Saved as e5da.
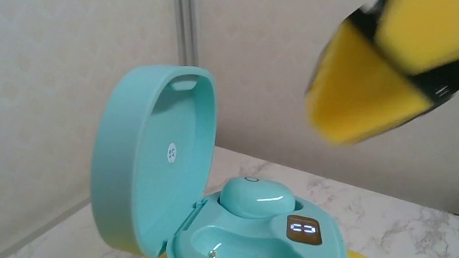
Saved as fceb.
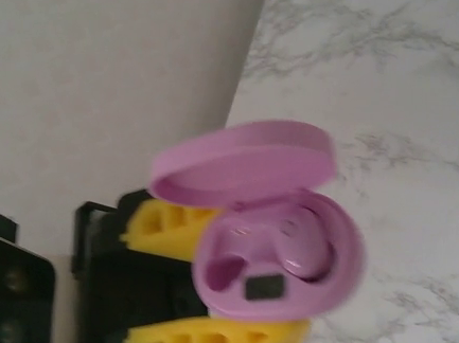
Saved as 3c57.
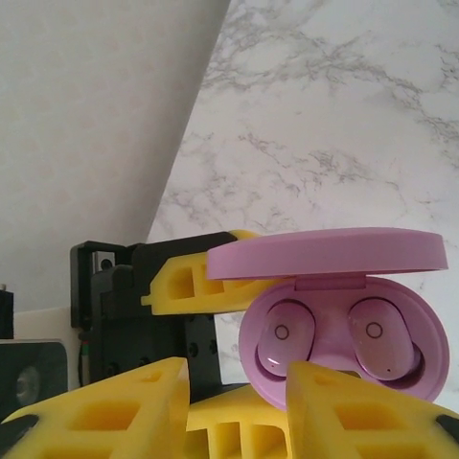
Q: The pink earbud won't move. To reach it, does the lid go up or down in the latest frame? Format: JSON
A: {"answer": "down"}
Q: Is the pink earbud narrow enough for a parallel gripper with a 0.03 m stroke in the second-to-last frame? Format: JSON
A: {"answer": true}
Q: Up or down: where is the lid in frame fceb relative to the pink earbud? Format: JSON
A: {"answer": "up"}
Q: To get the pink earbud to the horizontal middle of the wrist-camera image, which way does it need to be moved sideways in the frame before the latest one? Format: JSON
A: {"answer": "left"}
